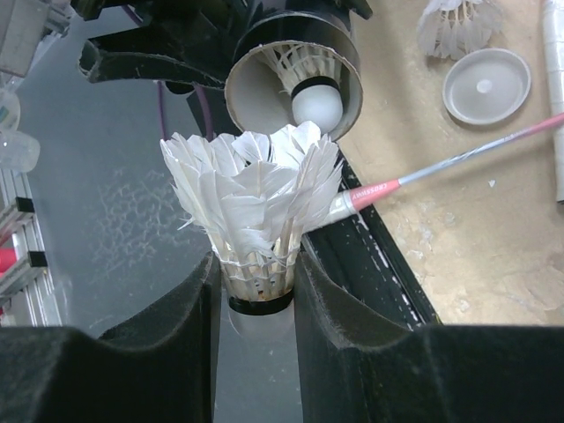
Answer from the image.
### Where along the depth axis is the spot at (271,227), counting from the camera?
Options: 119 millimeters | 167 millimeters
119 millimeters

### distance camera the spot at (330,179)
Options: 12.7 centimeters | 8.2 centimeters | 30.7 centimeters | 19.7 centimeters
12.7 centimeters

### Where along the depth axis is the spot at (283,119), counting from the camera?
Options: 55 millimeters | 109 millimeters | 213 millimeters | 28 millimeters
213 millimeters

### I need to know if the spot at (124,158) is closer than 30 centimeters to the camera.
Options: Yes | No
No

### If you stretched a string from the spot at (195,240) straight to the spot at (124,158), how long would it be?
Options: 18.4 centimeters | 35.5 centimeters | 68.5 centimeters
18.4 centimeters

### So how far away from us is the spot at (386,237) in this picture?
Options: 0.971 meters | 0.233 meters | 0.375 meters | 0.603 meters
0.375 meters

